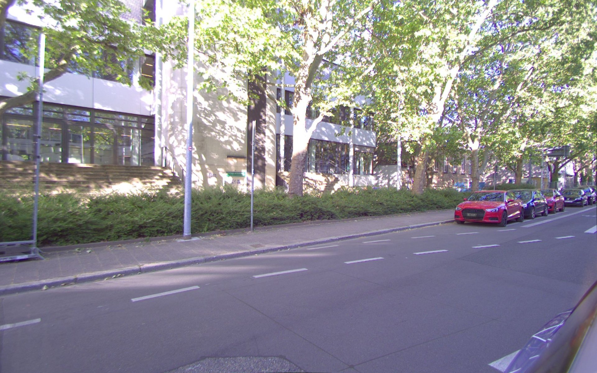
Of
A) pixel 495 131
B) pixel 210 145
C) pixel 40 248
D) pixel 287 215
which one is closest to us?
pixel 40 248

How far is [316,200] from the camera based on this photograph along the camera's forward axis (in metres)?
11.7

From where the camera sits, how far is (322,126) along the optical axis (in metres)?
29.3

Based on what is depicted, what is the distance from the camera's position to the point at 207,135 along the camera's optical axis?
17.0 m

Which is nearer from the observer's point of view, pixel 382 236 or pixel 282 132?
pixel 382 236

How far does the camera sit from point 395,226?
11.2 metres

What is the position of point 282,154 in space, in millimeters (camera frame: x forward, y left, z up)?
(21475, 863, 1908)

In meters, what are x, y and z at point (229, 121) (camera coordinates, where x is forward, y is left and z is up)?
(17.79, 3.74, 3.39)

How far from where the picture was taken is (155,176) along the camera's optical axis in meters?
15.0

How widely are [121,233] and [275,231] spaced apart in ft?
13.3

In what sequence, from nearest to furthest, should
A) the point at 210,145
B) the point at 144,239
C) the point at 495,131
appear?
the point at 144,239, the point at 210,145, the point at 495,131

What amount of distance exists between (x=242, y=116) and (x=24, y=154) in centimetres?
1140

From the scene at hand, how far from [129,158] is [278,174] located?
30.8 ft

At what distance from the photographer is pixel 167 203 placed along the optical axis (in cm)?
914

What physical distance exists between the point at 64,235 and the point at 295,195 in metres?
6.95

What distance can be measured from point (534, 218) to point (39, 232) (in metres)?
18.6

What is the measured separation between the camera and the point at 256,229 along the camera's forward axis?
9442 millimetres

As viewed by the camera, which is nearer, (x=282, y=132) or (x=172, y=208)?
(x=172, y=208)

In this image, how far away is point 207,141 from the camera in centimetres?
1695

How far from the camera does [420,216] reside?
555 inches

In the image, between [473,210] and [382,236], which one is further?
[473,210]

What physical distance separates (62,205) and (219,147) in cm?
1045

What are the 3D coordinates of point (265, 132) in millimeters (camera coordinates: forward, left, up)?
(19380, 1854, 3051)
